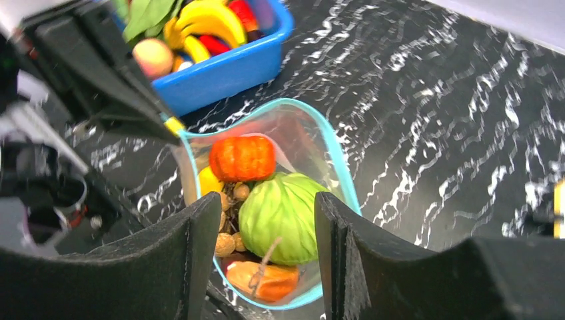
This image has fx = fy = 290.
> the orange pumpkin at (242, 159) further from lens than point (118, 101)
yes
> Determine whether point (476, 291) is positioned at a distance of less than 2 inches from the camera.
yes
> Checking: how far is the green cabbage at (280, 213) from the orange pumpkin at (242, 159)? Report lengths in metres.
I get 0.071 metres.
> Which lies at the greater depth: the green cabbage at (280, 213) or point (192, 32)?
point (192, 32)
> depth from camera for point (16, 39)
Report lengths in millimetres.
196 millimetres or so.
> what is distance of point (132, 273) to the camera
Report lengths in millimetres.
I'd say 63 millimetres.
